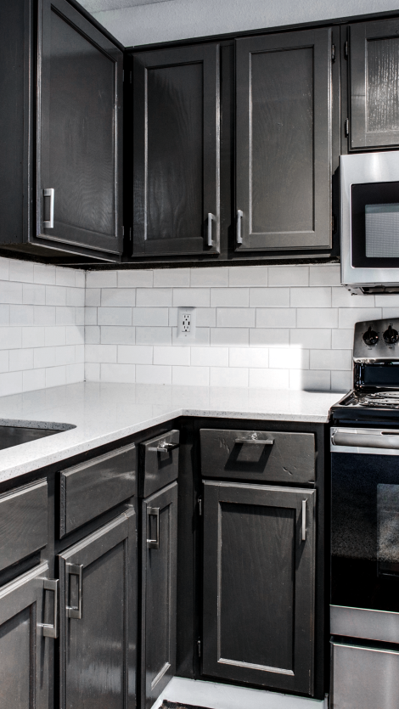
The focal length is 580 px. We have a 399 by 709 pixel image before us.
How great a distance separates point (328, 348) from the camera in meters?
2.27

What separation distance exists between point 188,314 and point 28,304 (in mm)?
654

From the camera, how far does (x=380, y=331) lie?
217cm

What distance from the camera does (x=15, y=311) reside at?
212cm

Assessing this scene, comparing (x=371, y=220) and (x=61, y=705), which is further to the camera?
(x=371, y=220)

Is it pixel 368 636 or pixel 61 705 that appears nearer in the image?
pixel 61 705

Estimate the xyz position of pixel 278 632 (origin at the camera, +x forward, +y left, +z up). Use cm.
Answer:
(175, -24, -83)

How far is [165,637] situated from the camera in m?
1.78

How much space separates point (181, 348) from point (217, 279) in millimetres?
331

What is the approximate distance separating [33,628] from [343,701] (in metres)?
0.98

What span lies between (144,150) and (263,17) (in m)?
0.79

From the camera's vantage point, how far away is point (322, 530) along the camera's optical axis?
1.73m

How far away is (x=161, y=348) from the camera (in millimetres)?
2498

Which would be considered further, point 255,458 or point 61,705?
point 255,458

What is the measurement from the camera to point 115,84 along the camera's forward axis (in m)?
2.05

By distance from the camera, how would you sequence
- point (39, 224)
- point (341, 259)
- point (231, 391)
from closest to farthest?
point (39, 224)
point (341, 259)
point (231, 391)

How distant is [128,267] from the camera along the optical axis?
8.06ft

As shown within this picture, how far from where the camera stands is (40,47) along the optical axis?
1.58 meters

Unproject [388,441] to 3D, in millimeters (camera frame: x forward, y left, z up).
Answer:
(1621, -529, -245)

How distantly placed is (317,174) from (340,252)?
288 mm

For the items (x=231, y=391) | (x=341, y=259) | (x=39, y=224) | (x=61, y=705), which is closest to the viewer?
(x=61, y=705)

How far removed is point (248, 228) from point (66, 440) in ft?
3.52

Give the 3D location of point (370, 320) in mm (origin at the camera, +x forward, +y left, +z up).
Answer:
(2199, -652, 130)
